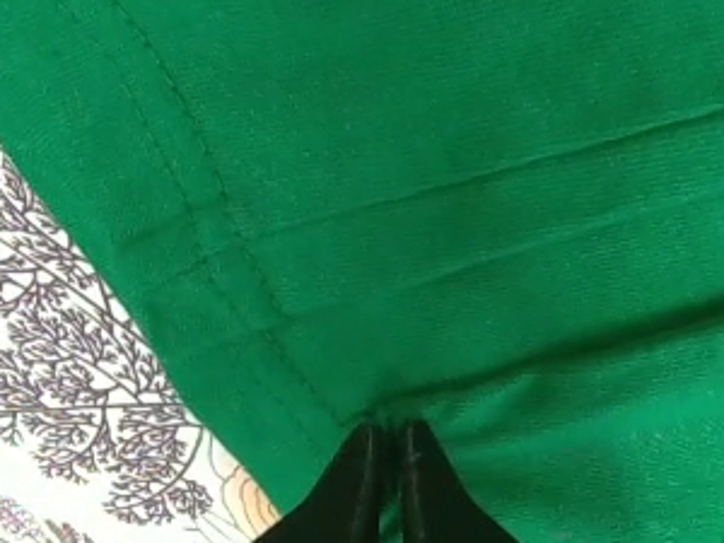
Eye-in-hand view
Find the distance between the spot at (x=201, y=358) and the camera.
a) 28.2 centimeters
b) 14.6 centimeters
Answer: b
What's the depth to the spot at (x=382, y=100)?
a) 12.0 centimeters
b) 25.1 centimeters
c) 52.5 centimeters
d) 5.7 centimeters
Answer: a
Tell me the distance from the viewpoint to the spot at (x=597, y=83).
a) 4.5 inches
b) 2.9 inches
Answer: a
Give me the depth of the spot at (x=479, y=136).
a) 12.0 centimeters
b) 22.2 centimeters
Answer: a
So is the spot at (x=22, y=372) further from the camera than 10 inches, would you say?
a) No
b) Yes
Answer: a
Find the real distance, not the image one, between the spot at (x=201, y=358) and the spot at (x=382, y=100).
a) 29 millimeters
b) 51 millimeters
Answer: b
